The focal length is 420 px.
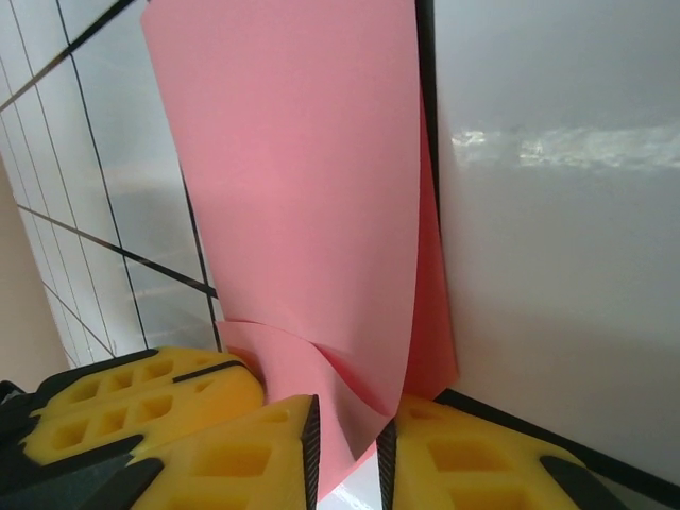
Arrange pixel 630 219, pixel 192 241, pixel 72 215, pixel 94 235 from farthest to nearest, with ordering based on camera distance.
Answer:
pixel 72 215
pixel 94 235
pixel 192 241
pixel 630 219

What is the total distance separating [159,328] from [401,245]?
0.581 feet

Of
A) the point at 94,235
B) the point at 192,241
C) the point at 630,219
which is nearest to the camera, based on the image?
the point at 630,219

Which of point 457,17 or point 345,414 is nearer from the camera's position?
point 457,17

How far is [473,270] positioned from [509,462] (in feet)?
0.098

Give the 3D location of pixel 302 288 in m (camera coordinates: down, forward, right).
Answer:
(0.007, 0.106, -0.009)

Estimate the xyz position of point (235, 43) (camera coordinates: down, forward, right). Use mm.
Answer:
(-52, 101, -25)

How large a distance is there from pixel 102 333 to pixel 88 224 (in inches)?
4.30

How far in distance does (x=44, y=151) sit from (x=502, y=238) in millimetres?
351

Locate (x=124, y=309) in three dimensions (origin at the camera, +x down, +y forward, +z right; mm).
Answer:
(31, 260, -134)

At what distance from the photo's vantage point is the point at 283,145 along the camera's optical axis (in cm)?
9.6

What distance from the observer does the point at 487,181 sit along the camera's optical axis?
0.065 m

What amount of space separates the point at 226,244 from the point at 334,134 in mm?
63

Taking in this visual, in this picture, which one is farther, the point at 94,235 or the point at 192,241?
the point at 94,235

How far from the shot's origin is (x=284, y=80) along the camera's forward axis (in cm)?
9.0

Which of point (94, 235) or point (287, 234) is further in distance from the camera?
point (94, 235)

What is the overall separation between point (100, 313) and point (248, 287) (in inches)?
9.82

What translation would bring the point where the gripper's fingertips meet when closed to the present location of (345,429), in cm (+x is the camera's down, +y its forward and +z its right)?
(0.8, 1.1, -0.1)

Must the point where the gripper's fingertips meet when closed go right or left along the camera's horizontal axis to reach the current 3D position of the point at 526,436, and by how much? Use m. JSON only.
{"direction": "right", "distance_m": 0.029}

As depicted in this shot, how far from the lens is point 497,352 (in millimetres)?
72

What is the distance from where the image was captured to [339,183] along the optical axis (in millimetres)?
85

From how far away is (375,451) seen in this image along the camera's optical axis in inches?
4.08

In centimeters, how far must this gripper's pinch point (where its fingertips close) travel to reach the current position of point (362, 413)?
0.5

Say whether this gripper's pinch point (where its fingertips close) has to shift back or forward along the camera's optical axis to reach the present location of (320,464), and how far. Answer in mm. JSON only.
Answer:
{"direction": "forward", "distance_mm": 29}

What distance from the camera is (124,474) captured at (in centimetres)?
6.1

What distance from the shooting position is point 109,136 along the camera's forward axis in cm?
18.8

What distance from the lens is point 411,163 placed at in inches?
2.82
